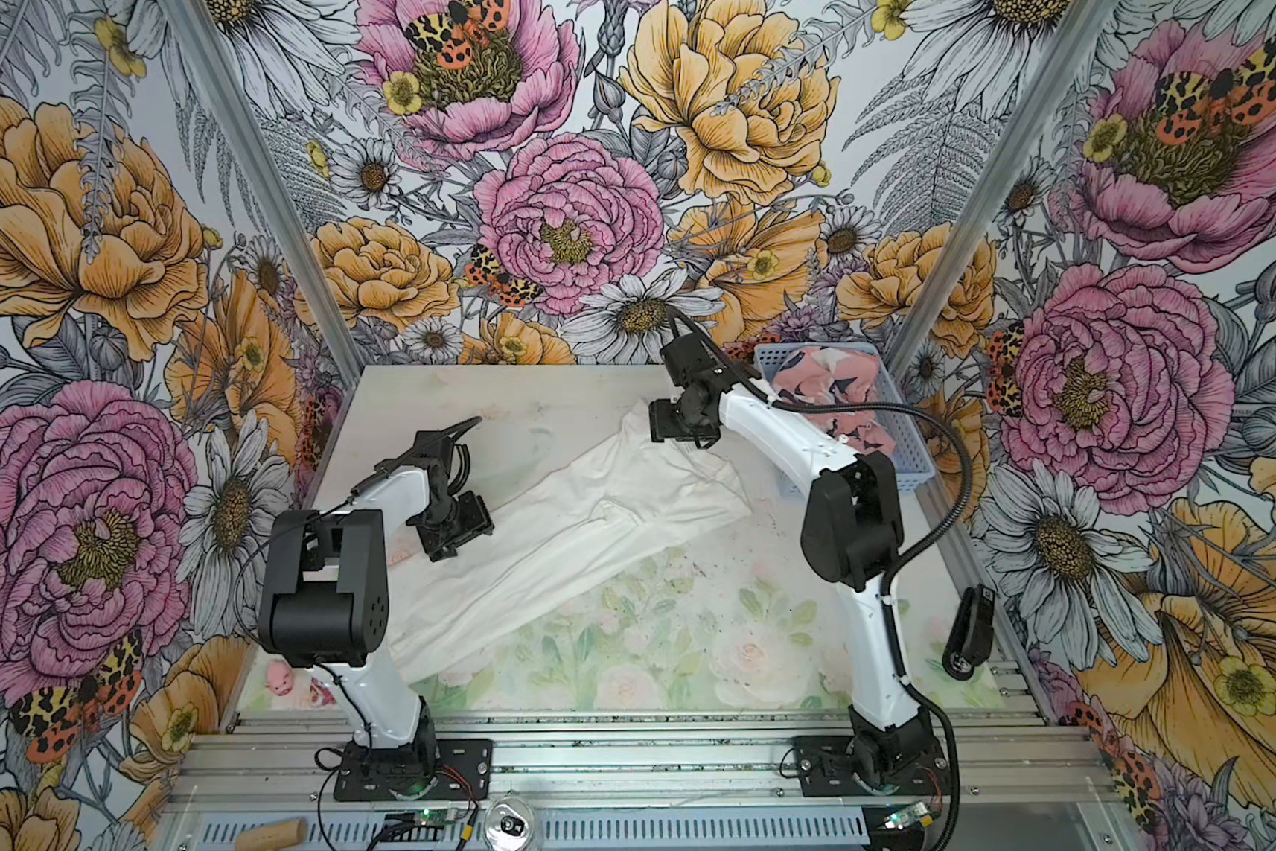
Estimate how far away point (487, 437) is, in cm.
113.6
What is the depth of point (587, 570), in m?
0.932
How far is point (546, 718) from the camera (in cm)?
82.0
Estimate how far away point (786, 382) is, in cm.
111.8
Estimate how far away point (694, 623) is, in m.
0.885
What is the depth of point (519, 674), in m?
0.839
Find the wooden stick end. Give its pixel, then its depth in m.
(292, 829), 0.692 m
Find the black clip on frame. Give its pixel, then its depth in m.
(968, 646), 0.815 m
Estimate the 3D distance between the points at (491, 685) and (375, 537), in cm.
42.4
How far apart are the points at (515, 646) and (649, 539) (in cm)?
27.8
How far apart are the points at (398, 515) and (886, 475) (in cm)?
52.4
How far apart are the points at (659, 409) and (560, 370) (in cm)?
40.8
